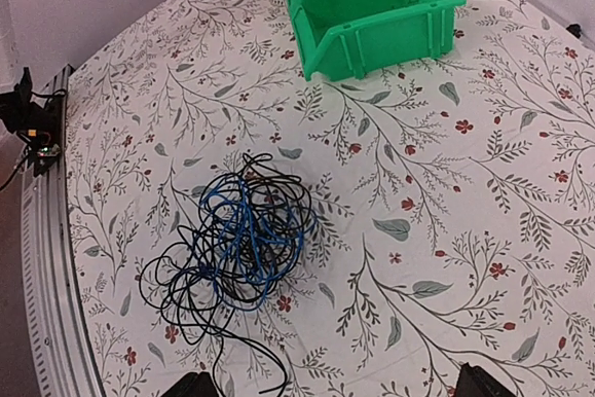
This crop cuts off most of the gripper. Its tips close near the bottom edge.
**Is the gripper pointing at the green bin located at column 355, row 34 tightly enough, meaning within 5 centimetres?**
No.

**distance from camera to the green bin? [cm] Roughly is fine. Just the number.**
31

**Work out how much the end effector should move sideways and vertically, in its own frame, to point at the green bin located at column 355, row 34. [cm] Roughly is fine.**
right by 3, then up by 11

